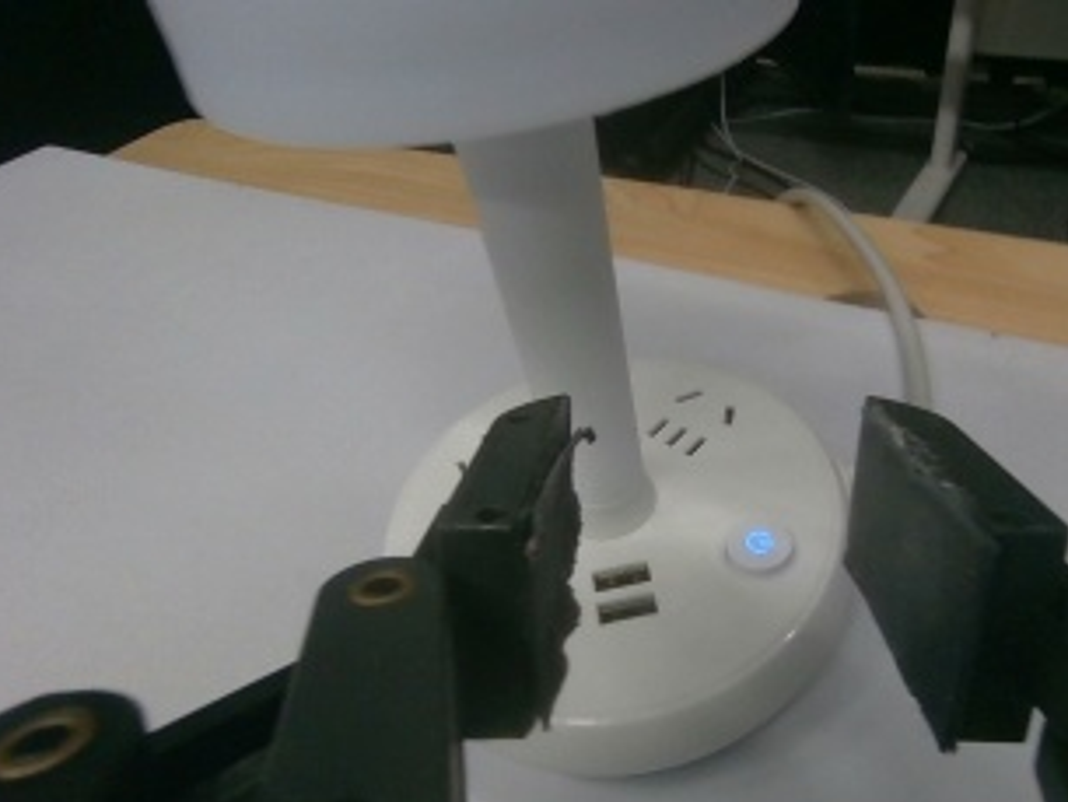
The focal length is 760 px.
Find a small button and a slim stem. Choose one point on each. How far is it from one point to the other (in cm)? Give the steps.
Small button: at (758, 544), depth ≈ 17.7 cm
Slim stem: at (572, 334), depth ≈ 14.6 cm
Gap in the image plane ≈ 6.1 cm
Depth gap = 17.7 − 14.6 = 3.1 cm
Straight-line distance = √(gap in the image plane² + depth gap²) = √(6.1² + 3.1²) = 6.8 cm
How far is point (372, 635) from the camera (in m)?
0.063
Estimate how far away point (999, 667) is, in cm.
7.3
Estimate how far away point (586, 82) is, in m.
0.086
